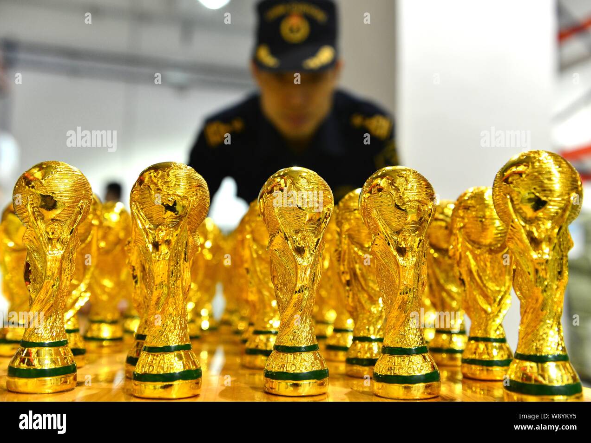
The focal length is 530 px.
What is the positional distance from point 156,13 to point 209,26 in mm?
194

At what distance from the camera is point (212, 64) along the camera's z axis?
165 cm

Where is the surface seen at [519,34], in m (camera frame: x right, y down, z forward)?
(0.62, -0.52, 1.44)

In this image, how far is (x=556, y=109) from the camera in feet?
6.15

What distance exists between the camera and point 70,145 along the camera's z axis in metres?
1.76

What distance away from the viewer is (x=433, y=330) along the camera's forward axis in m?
0.87

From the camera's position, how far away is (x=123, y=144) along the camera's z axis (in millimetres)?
1691

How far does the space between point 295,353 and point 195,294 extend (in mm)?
434

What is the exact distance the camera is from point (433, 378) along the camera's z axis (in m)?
0.56

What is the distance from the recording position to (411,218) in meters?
0.57

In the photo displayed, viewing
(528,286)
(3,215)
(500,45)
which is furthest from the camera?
(500,45)

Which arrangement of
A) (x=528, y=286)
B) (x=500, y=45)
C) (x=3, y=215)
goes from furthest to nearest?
(x=500, y=45) > (x=3, y=215) > (x=528, y=286)

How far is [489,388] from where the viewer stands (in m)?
0.63

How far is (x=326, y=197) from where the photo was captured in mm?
583

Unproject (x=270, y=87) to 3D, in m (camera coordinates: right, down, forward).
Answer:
(-0.07, -0.39, 1.52)

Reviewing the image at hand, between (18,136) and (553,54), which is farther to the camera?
(18,136)

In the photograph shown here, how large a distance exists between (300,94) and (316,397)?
108 centimetres

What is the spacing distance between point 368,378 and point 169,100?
127cm

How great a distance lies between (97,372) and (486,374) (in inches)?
20.1

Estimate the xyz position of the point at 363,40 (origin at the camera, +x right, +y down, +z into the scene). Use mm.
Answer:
(196, -522, 1514)

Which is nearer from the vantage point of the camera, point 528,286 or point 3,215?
point 528,286

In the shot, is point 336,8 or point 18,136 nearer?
point 336,8

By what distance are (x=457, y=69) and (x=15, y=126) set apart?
152cm
